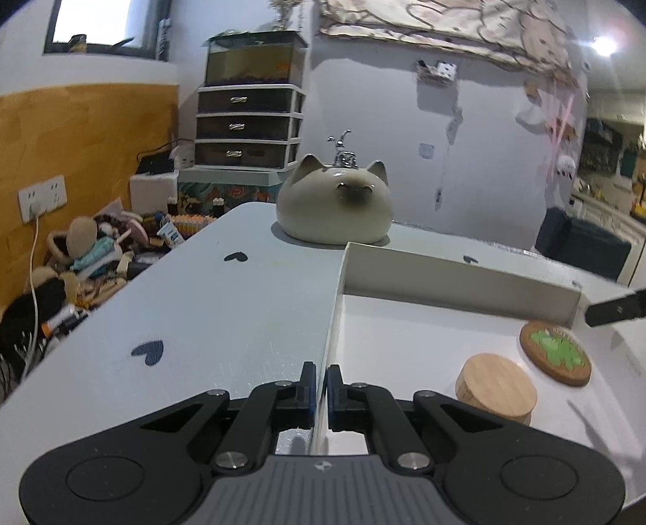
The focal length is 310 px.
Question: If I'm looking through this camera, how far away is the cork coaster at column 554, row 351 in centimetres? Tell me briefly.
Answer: Approximately 24.2 centimeters.

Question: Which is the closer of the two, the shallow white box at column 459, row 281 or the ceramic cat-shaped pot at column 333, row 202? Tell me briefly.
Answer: Looks like the shallow white box.

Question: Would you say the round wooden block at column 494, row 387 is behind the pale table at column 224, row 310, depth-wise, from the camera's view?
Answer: No.

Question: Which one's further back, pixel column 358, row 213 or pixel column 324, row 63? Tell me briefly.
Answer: Pixel column 324, row 63 is farther.

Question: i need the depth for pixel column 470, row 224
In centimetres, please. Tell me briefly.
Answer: Maybe 112.3 centimeters.

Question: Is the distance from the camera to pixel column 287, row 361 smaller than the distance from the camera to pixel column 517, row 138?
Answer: Yes.

